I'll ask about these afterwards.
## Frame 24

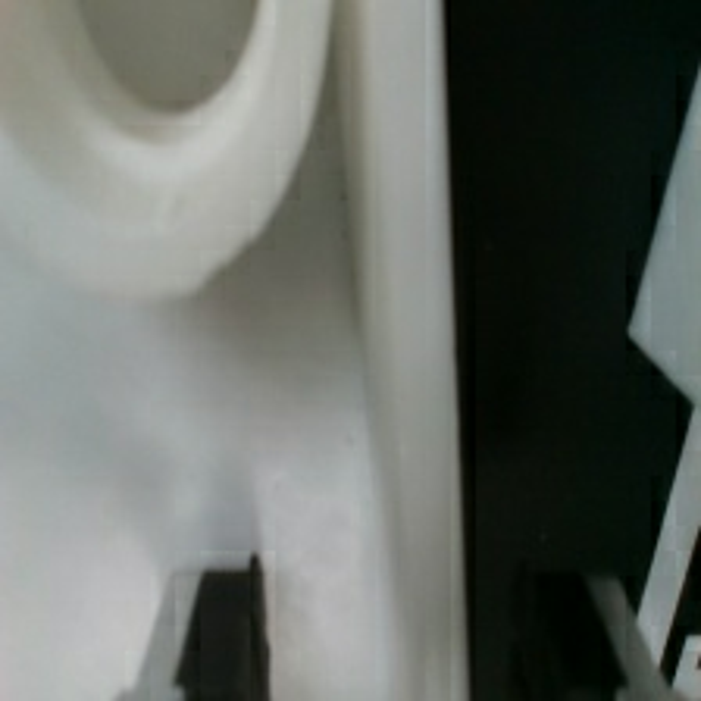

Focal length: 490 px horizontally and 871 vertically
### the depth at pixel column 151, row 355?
About 7.6 centimeters.

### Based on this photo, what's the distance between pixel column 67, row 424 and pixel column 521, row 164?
About 7.6 centimeters.

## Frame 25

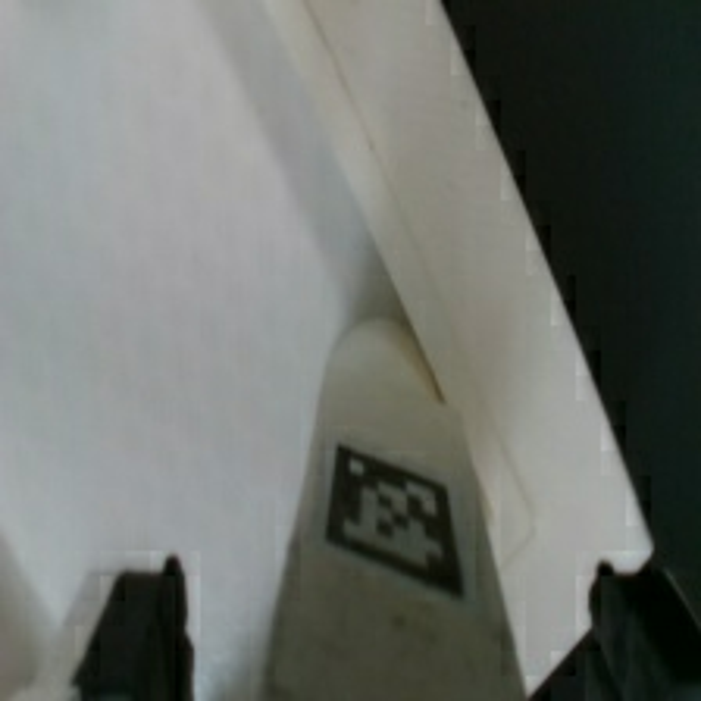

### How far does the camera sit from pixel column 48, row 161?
About 13.7 centimeters.

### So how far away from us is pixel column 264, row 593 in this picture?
About 15.5 centimeters.

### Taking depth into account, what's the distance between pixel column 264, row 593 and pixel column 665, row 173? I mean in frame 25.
About 13.3 centimeters.

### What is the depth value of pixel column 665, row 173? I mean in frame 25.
About 13.2 centimeters.

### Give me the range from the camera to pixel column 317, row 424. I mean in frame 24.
About 8.5 centimeters.

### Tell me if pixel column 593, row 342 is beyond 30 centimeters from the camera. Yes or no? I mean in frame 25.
No.

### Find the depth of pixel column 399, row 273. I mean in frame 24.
About 8.2 centimeters.

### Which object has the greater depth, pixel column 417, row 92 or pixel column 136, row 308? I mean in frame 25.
Pixel column 136, row 308.

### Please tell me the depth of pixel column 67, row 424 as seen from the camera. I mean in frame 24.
About 7.6 centimeters.

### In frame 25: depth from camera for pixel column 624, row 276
About 13.6 centimeters.

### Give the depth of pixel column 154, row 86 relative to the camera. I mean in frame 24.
About 6.7 centimeters.

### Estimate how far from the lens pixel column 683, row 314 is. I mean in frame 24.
About 8.9 centimeters.

